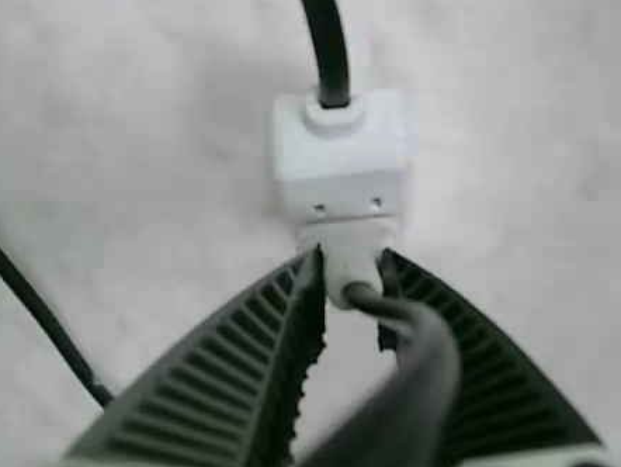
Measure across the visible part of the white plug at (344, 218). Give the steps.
Actual size ≈ 3.3 cm
Endpoints: (337, 109), (349, 283)
Size in pixels = sqrt((349 - 337)^2 + (283 - 109)^2) = 174 px
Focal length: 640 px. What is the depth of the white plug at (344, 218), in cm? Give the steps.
Depth = focal length * actual size / size in pixels = 640 * 3.3 / 174 = 12.1 cm
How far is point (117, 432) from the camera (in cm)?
8.3
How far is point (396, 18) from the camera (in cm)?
15.2
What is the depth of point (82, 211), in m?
0.17
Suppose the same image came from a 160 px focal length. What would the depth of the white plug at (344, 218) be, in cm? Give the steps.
Depth = focal length * actual size / size in pixels = 160 * 3.3 / 174 = 3.0 cm
